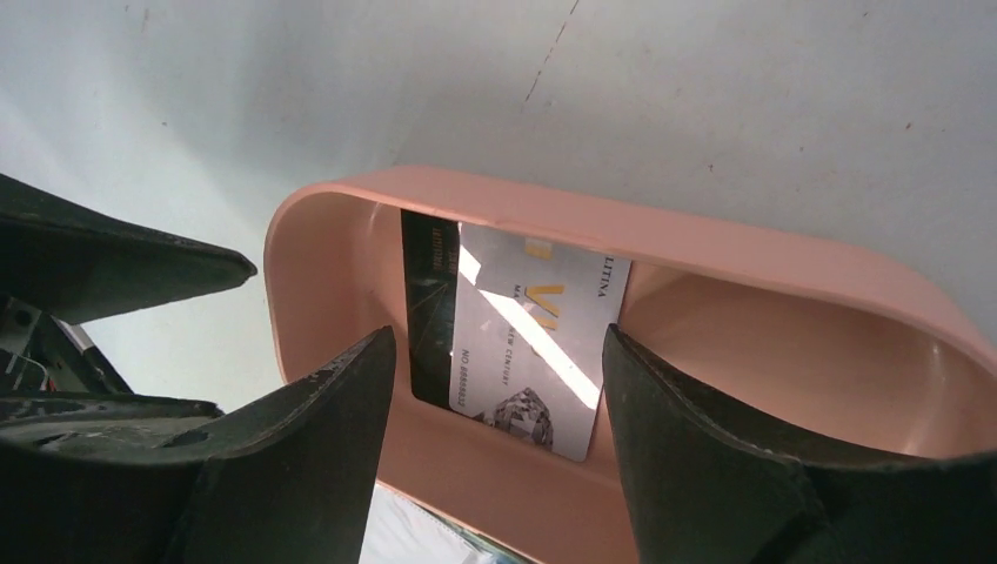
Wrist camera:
**In this image, should the gripper shift left or right to widen the gap between itself and the pink tray at pixel 658,235?**
Left

**Relative to the gripper, is the credit card at pixel 529,341 positioned on the left or the right in this image?**
Right

**Which vertical direction in the frame gets the pink tray at pixel 658,235 over to the credit card at pixel 529,341?**
Down

